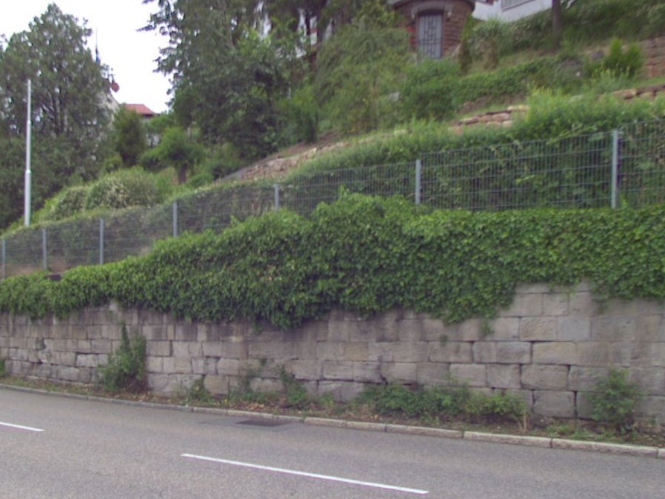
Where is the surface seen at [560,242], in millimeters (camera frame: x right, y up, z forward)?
(2779, 59, 9969)

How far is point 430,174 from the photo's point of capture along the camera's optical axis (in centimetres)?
1151

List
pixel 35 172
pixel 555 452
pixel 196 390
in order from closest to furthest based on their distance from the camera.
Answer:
pixel 555 452
pixel 196 390
pixel 35 172

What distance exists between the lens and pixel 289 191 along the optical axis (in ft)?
42.4

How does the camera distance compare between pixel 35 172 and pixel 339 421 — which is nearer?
pixel 339 421

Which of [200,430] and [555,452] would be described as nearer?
[555,452]

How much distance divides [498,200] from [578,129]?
143 centimetres

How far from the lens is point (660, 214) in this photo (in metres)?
9.48

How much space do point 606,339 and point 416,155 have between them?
374 cm

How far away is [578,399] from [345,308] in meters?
3.40

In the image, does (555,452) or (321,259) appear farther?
(321,259)

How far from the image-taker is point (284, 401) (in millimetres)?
11898

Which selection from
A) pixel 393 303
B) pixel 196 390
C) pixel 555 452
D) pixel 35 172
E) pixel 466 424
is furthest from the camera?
pixel 35 172

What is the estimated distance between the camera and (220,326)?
510 inches

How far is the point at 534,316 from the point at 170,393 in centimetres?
687

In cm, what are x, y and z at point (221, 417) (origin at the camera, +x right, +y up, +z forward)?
(-185, -272, 1216)

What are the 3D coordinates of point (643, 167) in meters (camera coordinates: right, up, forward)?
(3.73, 0.93, 10.05)

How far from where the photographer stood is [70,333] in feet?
52.4

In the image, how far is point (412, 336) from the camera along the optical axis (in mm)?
10874

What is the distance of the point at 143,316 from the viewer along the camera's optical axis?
14.3 metres

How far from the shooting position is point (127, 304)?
47.6ft

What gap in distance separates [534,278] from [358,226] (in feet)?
8.06

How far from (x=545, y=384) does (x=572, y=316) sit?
898 millimetres
